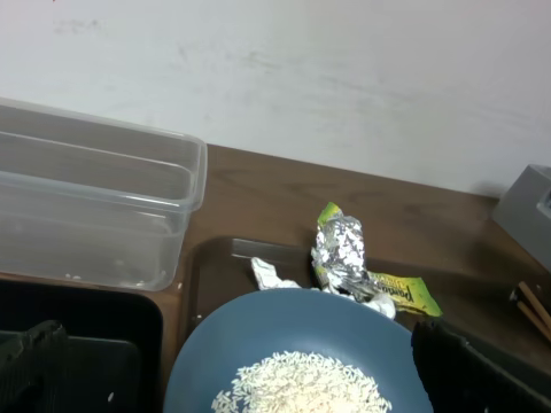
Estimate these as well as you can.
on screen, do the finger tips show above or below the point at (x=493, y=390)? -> Above.
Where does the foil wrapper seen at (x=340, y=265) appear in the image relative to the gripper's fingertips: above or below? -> Above.
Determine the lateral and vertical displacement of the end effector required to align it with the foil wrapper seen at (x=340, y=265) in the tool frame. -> 3.8 inches right and 5.4 inches down.
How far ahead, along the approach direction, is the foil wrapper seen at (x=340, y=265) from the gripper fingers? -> 9.0 inches.
